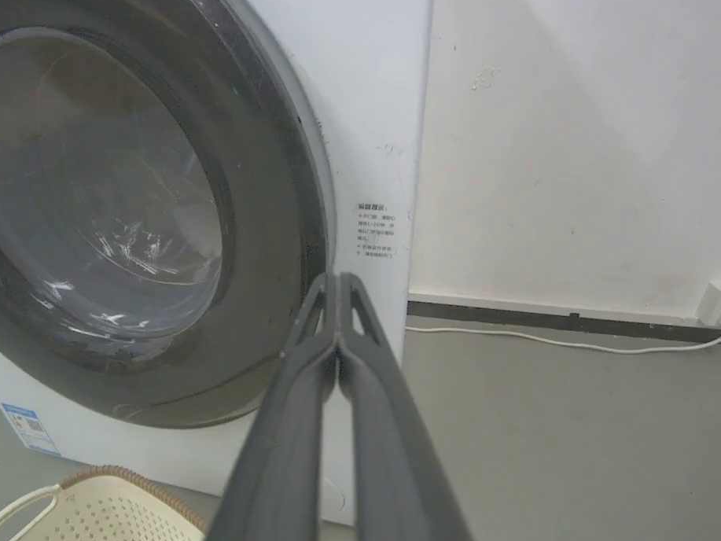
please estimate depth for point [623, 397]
776 mm

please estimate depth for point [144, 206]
374 mm

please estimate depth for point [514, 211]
822 mm

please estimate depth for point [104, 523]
469 mm

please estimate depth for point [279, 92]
227 mm

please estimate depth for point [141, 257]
403 mm

